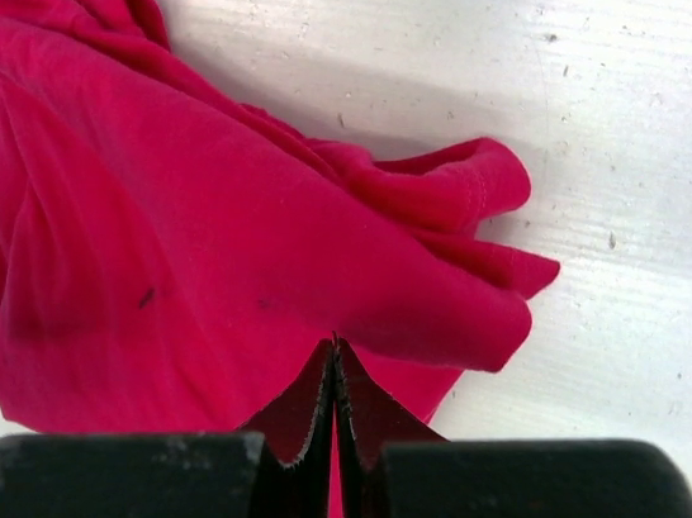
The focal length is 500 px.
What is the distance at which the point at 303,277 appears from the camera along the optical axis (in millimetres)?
142

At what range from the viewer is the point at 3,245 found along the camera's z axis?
0.698 feet

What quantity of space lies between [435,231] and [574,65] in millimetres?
69

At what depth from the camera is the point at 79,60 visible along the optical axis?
15.5 cm

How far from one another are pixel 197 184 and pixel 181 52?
2.78 inches

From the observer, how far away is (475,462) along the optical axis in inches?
1.28

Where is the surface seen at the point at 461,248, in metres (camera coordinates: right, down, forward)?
(0.035, -0.003, 0.152)

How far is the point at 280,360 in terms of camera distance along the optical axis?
0.556 ft

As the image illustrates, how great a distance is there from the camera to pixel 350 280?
0.138 m

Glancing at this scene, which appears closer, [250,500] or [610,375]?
[250,500]

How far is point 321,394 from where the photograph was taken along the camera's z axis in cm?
9.8

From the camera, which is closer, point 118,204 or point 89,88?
point 89,88

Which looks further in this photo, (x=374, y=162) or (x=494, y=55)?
(x=374, y=162)

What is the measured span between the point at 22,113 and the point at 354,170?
0.409ft

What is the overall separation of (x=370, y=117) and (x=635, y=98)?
86 mm

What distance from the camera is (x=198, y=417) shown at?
0.213 meters

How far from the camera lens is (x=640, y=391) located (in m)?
0.203

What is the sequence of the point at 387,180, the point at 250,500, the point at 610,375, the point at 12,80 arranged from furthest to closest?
the point at 610,375, the point at 12,80, the point at 387,180, the point at 250,500

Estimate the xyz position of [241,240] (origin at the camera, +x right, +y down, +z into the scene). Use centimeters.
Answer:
(-3.0, -0.5, 14.5)

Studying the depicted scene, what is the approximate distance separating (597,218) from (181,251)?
0.144 metres

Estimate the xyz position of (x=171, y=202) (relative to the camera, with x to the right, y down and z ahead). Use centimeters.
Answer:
(-5.3, -1.7, 15.1)

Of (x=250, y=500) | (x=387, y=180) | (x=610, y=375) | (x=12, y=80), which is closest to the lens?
(x=250, y=500)

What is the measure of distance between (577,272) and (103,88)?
175mm
